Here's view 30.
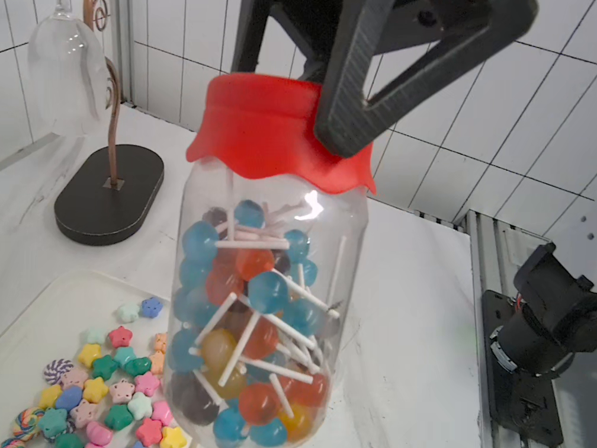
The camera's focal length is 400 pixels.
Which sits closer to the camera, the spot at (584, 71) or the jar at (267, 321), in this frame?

the jar at (267, 321)

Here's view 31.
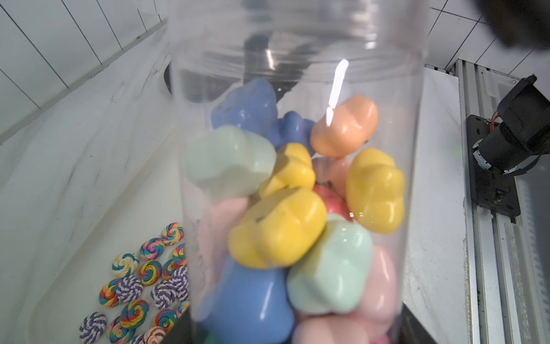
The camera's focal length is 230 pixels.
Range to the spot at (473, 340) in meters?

about 0.270 m

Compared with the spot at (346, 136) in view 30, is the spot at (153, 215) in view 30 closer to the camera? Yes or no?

no

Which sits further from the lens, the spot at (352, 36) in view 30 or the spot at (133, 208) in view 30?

the spot at (133, 208) in view 30

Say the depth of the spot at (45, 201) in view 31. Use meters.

about 0.332 m

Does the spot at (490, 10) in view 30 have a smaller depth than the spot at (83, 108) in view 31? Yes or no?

yes

